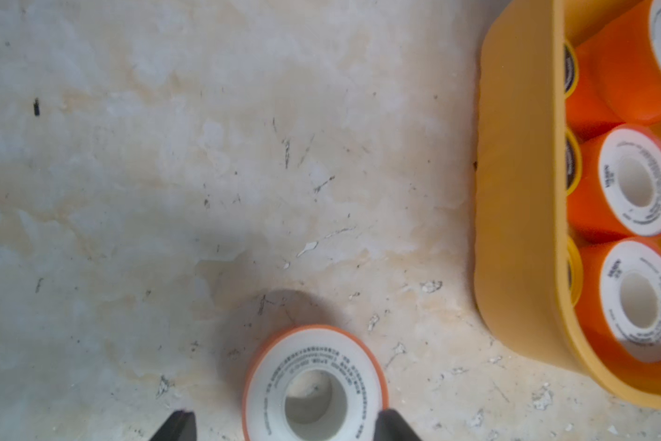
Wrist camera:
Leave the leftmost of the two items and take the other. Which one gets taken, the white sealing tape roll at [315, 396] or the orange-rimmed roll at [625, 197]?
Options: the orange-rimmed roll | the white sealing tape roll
the orange-rimmed roll
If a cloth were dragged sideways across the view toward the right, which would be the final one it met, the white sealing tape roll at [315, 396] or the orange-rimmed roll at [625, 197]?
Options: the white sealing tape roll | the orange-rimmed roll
the orange-rimmed roll
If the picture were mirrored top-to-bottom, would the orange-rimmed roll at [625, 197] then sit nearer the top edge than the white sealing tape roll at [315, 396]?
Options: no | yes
no
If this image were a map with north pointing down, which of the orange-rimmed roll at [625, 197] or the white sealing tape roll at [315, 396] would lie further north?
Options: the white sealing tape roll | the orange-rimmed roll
the white sealing tape roll
